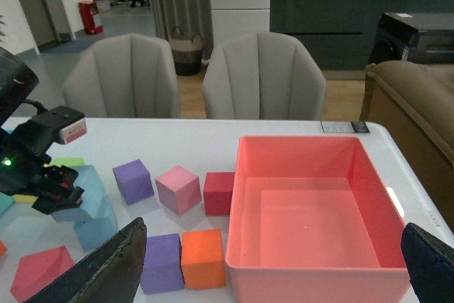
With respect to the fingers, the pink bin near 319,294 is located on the right.
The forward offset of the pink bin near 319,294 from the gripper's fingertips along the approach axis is 7.3 in.
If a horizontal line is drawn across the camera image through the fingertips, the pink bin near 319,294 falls below it.
